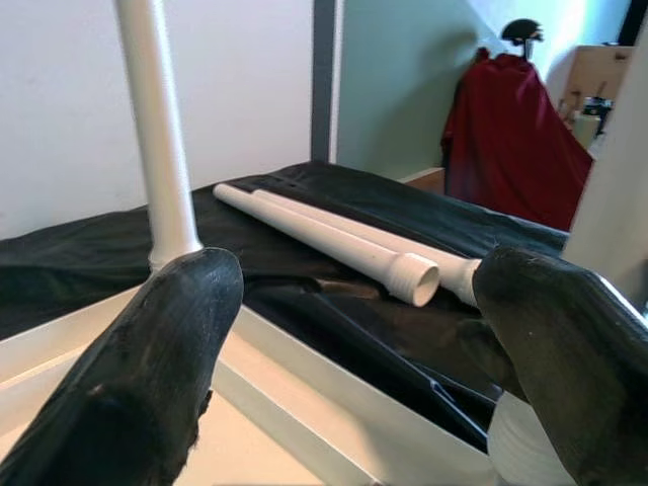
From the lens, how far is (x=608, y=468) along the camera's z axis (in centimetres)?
6.2

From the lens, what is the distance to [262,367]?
31.0cm

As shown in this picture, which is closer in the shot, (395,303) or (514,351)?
(514,351)

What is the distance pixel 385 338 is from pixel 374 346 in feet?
0.12

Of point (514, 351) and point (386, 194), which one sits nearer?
point (514, 351)

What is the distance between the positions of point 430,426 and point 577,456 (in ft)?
0.63

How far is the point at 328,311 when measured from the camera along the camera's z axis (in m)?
0.39

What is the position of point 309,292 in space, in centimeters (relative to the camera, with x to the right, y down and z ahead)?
(-2.1, 5.2, 43.2)

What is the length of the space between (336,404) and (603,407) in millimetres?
234

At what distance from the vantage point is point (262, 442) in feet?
0.85

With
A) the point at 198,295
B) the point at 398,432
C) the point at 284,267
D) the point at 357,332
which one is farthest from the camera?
the point at 284,267

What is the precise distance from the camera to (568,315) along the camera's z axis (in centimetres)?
6.8

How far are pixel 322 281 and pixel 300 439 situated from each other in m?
0.21

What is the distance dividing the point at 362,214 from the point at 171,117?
42.1cm

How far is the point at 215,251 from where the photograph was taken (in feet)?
0.30

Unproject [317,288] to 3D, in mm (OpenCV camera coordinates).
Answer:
(-13, 48, 441)

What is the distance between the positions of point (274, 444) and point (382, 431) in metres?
0.07

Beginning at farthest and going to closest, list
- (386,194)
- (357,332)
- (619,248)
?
(386,194)
(357,332)
(619,248)

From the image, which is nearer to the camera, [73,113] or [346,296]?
[346,296]

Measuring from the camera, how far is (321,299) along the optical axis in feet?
1.34

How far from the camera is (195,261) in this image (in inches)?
3.22

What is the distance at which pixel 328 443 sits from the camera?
25.6cm

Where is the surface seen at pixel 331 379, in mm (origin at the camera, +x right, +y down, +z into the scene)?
(1, 94, 281)
